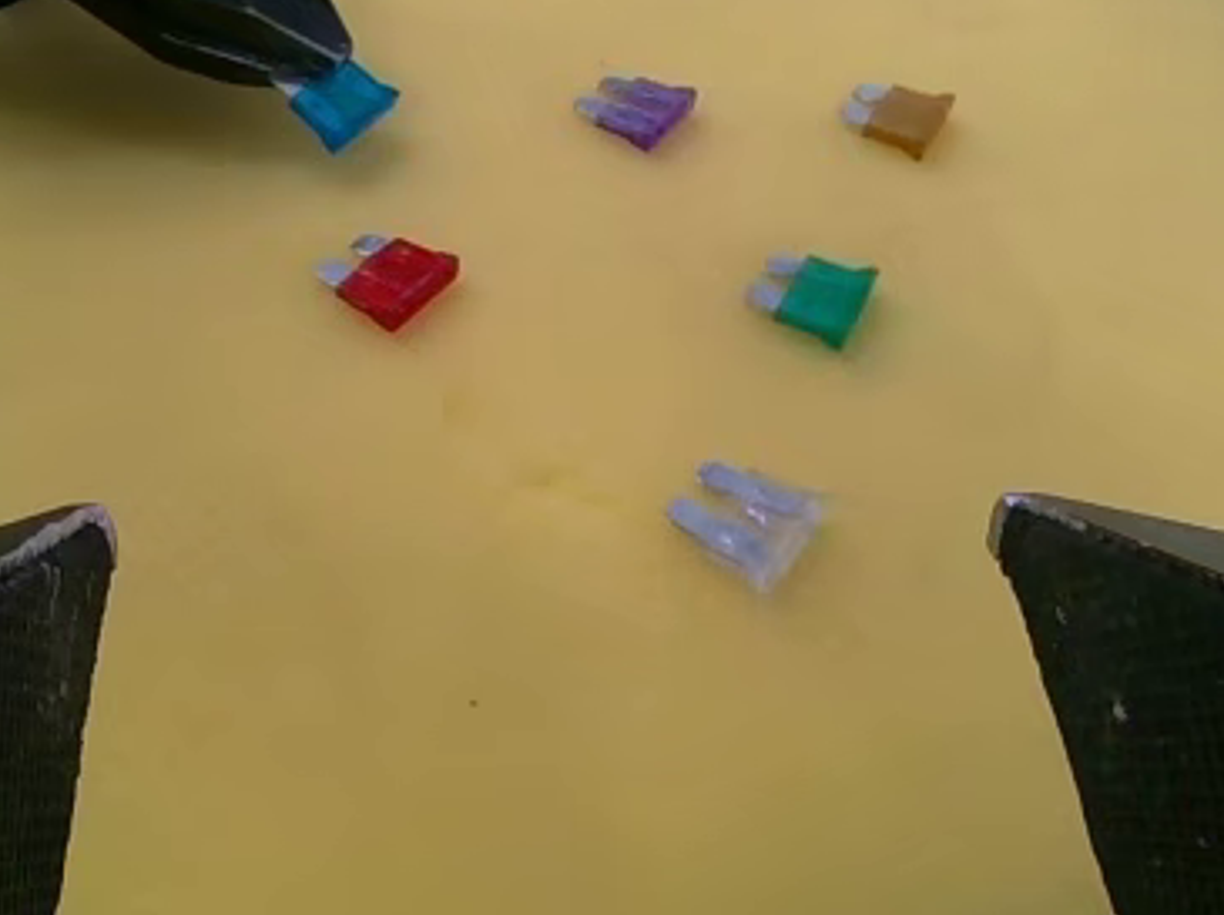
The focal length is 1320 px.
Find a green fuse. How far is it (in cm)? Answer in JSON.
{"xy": [816, 296], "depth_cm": 21.4}
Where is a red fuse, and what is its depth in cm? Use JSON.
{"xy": [397, 279], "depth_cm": 21.2}
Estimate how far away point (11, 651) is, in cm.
8.1
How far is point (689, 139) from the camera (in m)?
0.246
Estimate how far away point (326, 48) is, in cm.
23.0
